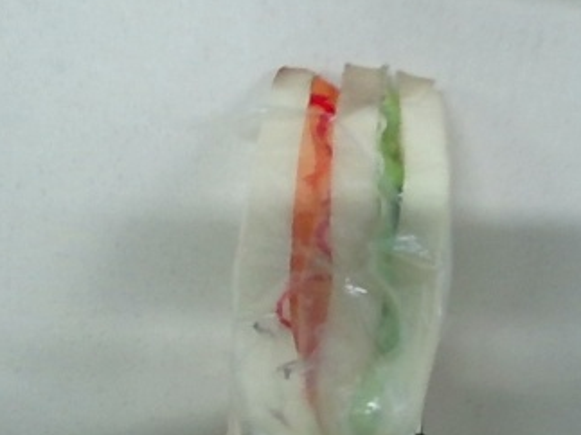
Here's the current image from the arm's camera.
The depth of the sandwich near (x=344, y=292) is 0.138 metres.
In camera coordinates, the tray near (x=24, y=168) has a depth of 0.214 metres.
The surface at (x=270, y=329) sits 0.140 metres from the camera.
